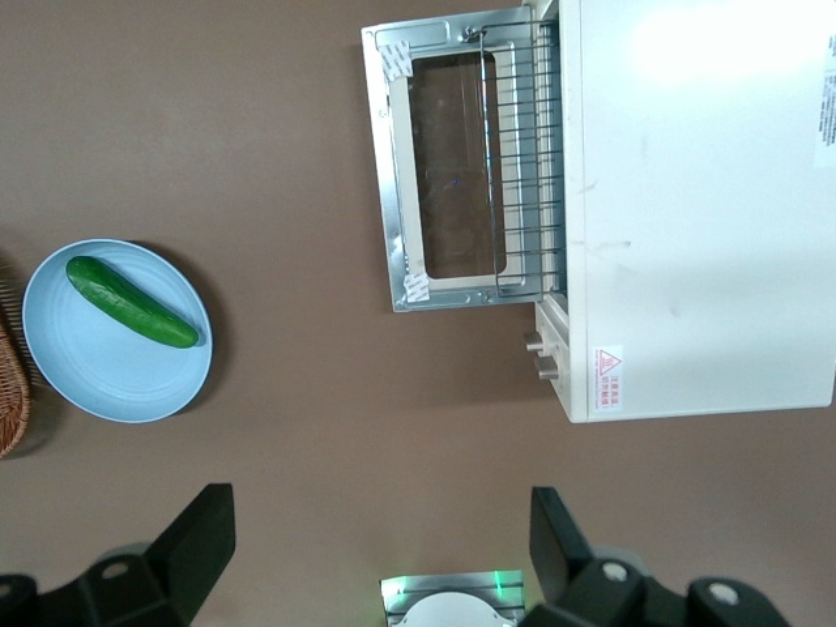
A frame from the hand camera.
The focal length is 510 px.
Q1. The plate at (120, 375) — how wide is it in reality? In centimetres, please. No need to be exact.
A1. roughly 23cm

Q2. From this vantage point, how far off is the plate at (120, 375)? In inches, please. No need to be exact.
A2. roughly 24in

